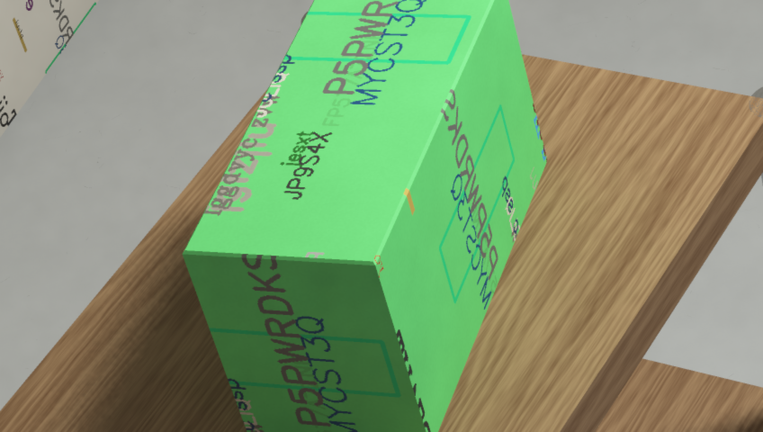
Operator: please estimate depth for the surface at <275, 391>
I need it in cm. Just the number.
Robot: 81.8
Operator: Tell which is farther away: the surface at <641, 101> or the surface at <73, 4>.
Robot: surface at <73, 4>
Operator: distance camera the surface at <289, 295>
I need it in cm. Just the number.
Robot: 78.7
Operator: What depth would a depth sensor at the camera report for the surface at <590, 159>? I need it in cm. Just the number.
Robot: 89.7
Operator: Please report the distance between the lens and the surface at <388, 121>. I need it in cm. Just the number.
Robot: 81.2
